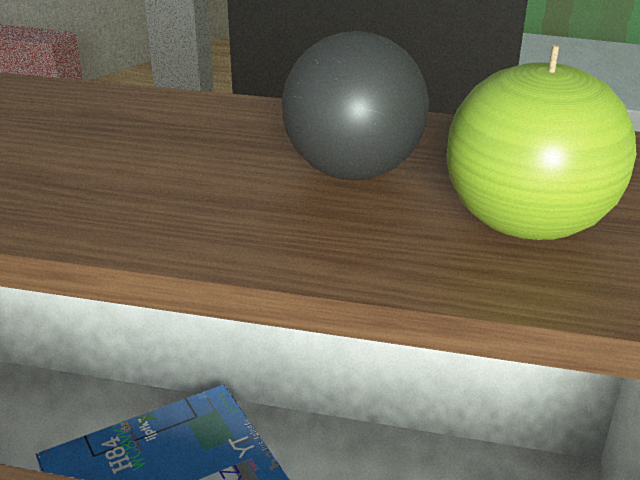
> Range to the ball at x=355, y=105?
33.8 centimetres
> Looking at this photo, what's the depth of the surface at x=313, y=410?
45.6 centimetres
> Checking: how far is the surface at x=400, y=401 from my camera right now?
43.8 centimetres
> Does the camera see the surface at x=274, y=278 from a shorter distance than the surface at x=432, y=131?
yes
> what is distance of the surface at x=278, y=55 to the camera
242.3 centimetres
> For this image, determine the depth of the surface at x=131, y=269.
31.9 centimetres
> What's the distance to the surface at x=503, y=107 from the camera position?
30.5 centimetres
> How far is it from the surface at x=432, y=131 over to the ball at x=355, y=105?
10.0 centimetres
